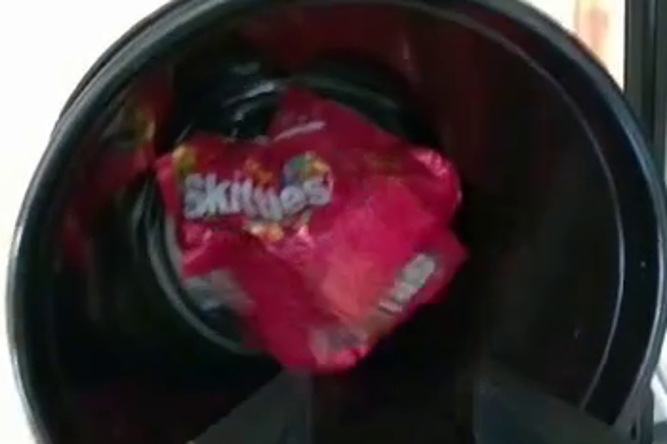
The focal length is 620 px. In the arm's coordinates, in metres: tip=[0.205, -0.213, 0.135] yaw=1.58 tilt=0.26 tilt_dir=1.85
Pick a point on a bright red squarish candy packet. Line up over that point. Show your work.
Bright red squarish candy packet: pixel (309, 206)
Where the gripper would land: (293, 261)
Error right in the picture ≈ 0.005 m
Error up in the picture ≈ 0.018 m
Picture right, in the arm's axes = (cos(yaw), sin(yaw)) = (cos(1.58), sin(1.58)) = (-0.009, 1.000)
Picture up, in the arm's axes = (-sin(yaw), cos(yaw)) = (-1.000, -0.009)
Move = error right * picture right + error up * picture up = 0.005 * (-0.009, 1.000) + 0.018 * (-1.000, -0.009) = (-0.018, 0.005) m
Goal = tip + move = (0.205, -0.213) + (-0.018, 0.005) = (0.187, -0.208) m
Length of the move = sqrt((-0.018)^2 + 0.005^2) = 0.019 m
Lined up before moving (within 0.02 m)? 0.019 < 0.02, so yes
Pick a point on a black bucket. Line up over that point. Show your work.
Black bucket: pixel (267, 14)
Where the gripper would land: (293, 261)
Error right in the picture ≈ -0.017 m
Error up in the picture ≈ 0.065 m
Picture right, in the arm's axes = (cos(yaw), sin(yaw)) = (cos(1.58), sin(1.58)) = (-0.009, 1.000)
Picture up, in the arm's axes = (-sin(yaw), cos(yaw)) = (-1.000, -0.009)
Move = error right * picture right + error up * picture up = -0.017 * (-0.009, 1.000) + 0.065 * (-1.000, -0.009) = (-0.065, -0.018) m
Goal = tip + move = (0.205, -0.213) + (-0.065, -0.018) = (0.140, -0.231) m
Length of the move = sqrt((-0.065)^2 + (-0.018)^2) = 0.067 m
Lined up before moving (within 0.02 m)? 0.067 >= 0.02, so no
